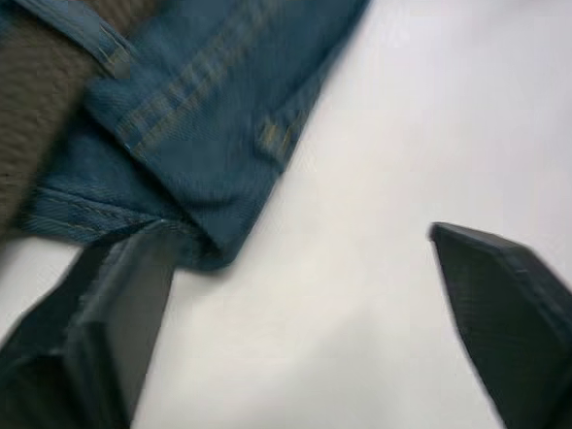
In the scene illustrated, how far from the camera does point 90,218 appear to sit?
13.6cm

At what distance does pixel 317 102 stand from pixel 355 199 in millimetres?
48

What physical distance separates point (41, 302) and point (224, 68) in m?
0.118

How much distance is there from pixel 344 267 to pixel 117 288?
0.101 metres

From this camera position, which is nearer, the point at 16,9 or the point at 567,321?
the point at 567,321

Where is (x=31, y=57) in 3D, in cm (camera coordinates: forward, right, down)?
(12.7, -8.6, -5.3)

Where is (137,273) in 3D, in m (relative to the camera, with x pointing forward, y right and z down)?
(0.070, -0.027, 0.011)

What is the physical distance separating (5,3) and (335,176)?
0.133m

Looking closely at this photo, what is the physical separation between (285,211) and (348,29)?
0.095 metres

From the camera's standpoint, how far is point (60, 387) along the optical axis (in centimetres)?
5.6

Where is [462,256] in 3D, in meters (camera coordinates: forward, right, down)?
(0.086, 0.040, 0.010)

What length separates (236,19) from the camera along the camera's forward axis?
15.8 cm

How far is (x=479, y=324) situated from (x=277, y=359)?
7.7cm

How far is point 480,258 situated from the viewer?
0.257ft

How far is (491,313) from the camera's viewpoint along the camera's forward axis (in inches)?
2.91

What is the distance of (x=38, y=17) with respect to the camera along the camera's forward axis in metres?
0.127

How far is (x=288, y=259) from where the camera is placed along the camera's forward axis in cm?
15.0

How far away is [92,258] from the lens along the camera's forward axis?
69 mm

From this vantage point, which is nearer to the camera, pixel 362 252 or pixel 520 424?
pixel 520 424

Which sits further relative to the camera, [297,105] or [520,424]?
[297,105]

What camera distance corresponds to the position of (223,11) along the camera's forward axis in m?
0.158
